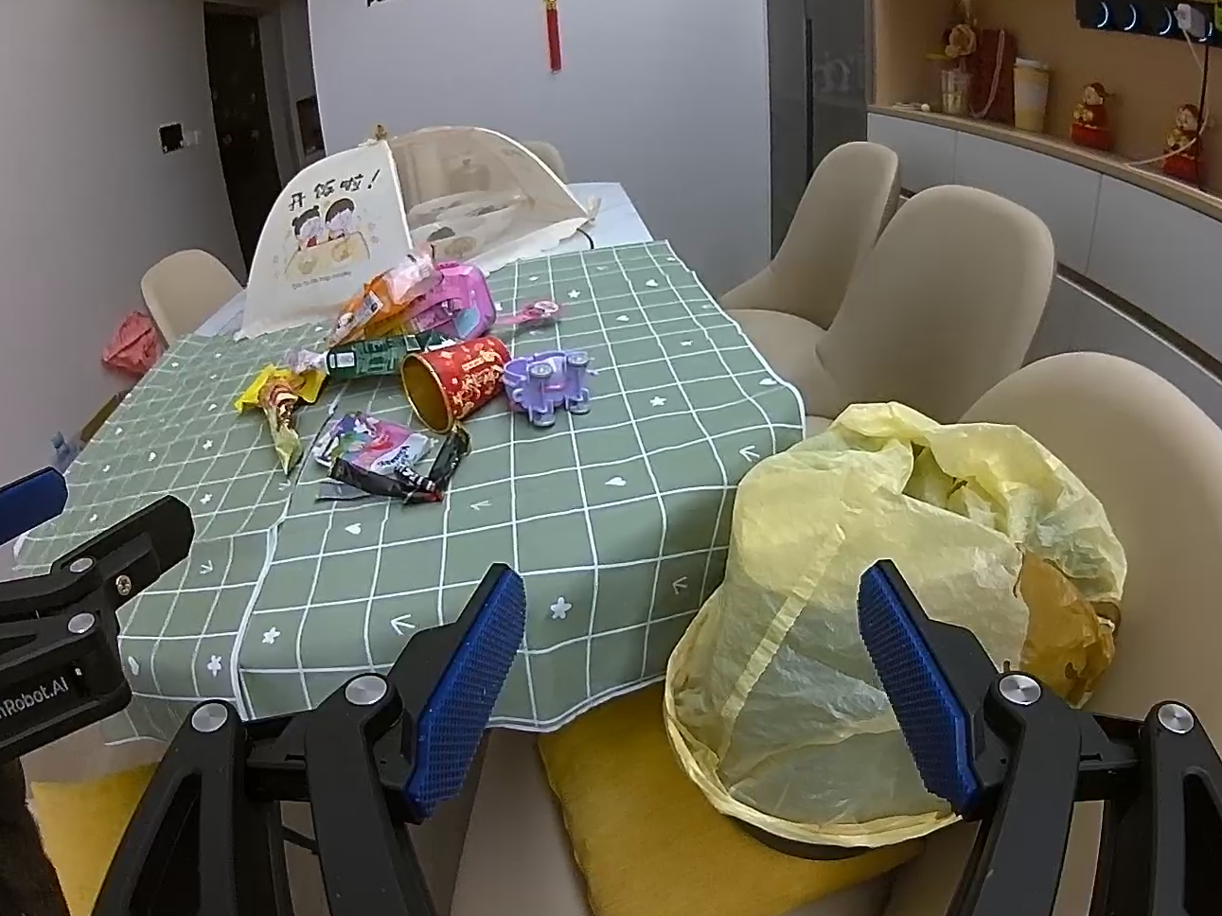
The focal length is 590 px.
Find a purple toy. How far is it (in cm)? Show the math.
Location: (545, 379)
Endpoints: (504, 388), (587, 388)
Size in the image = 587 − 504 = 83 px
True size ≈ 7.0 cm
Depth = focal length × true size / size in the image = 590 × 7.0 / 83 = 49.8 cm
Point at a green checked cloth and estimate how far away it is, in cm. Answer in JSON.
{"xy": [608, 507], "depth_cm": 38.5}
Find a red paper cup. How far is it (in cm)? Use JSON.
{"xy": [455, 379], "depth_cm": 45.2}
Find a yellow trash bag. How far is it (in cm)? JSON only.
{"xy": [782, 725], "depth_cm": 22.2}
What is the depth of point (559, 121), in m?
1.998
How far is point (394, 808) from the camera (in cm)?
5.9
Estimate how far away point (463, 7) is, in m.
1.649
